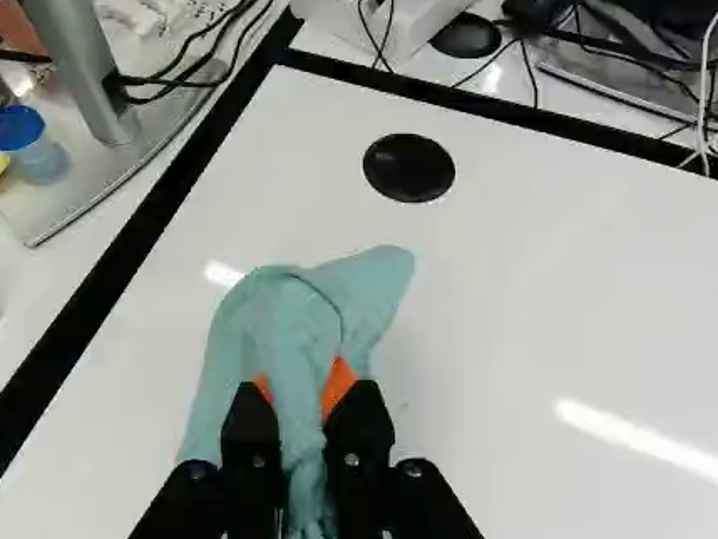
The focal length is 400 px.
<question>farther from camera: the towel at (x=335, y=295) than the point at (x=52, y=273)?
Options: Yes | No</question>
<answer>No</answer>
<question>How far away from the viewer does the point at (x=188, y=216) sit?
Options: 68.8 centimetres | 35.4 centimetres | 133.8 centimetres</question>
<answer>35.4 centimetres</answer>
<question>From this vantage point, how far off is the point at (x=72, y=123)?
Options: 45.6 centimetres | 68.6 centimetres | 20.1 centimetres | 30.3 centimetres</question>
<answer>45.6 centimetres</answer>
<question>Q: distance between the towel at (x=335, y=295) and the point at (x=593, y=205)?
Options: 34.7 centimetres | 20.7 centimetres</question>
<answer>34.7 centimetres</answer>
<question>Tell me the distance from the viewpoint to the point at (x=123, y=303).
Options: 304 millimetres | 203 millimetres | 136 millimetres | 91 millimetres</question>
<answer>304 millimetres</answer>
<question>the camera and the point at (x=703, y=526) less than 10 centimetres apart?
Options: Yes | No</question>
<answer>No</answer>
